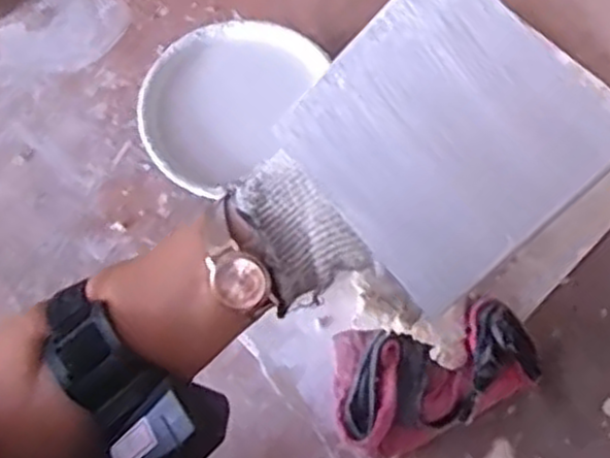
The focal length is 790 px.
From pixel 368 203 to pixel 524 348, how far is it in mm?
326

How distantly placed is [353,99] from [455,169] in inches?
2.09

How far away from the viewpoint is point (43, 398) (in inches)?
14.12

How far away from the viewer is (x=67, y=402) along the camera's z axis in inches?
14.24

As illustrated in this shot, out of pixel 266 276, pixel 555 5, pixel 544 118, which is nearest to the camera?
pixel 544 118

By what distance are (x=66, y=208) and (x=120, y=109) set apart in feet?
0.35

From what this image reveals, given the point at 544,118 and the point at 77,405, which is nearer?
the point at 544,118

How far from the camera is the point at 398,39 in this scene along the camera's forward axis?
1.073 ft

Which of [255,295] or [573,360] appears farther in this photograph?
[573,360]

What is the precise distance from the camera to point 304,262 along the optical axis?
35.2 cm

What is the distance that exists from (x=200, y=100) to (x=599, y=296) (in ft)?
1.26

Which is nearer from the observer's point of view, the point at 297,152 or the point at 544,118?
the point at 544,118

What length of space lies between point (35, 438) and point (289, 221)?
151mm

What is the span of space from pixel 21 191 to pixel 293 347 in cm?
29.1

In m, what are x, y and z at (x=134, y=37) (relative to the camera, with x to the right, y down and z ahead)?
(-0.167, -0.187, 0.778)

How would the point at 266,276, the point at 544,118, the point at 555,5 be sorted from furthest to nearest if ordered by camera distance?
1. the point at 555,5
2. the point at 266,276
3. the point at 544,118

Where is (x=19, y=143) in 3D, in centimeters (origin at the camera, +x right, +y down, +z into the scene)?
(-26.6, -7.9, 74.4)

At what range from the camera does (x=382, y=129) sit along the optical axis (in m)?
0.34

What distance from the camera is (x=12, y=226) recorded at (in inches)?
28.40

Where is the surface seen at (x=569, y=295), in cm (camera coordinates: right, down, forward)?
(22.4, 5.6, 66.4)

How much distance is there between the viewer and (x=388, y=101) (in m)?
0.33

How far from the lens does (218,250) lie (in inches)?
13.96

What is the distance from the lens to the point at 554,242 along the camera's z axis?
0.68m
